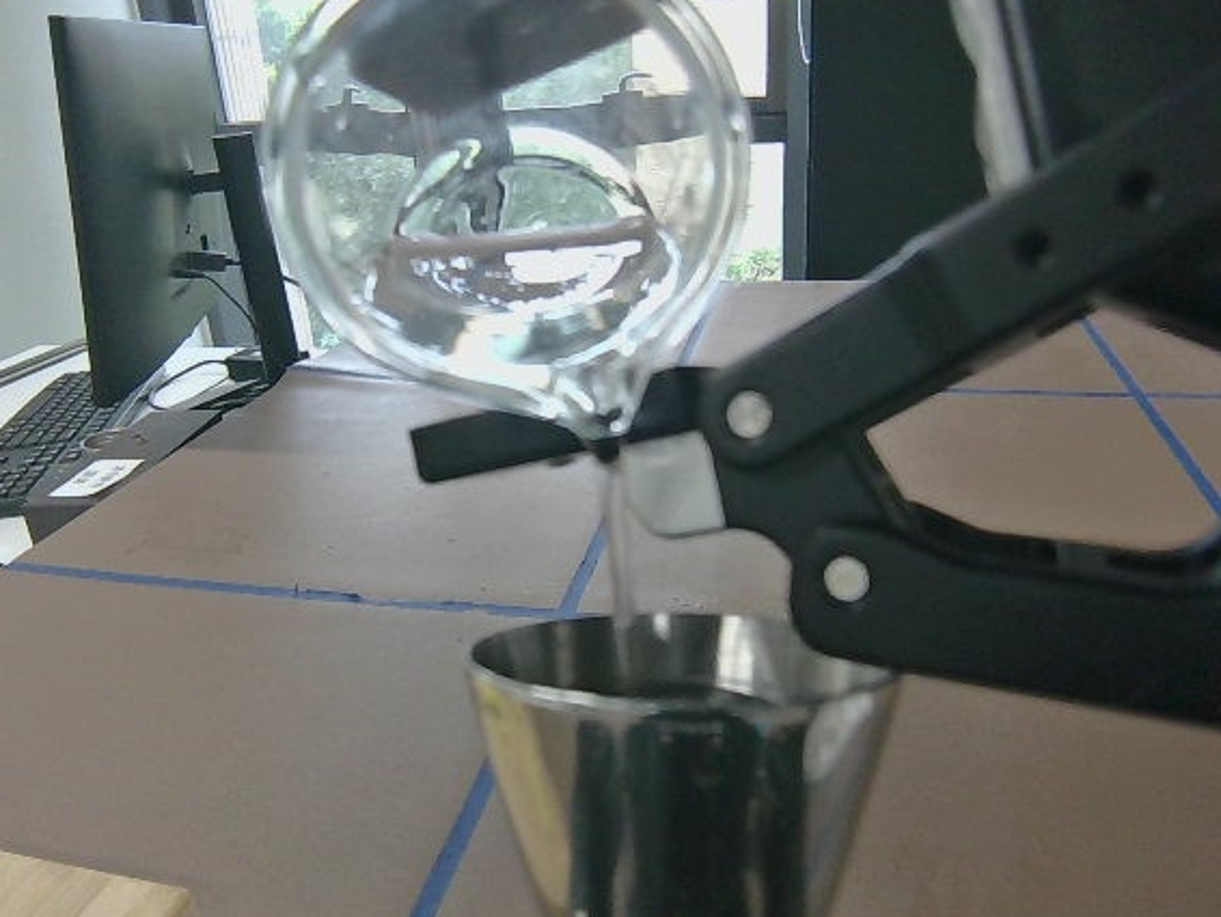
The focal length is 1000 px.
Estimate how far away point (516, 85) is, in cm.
11.4
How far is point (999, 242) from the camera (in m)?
0.098
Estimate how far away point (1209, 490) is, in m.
0.680
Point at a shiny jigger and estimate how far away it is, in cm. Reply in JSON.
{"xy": [684, 758], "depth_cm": 12.9}
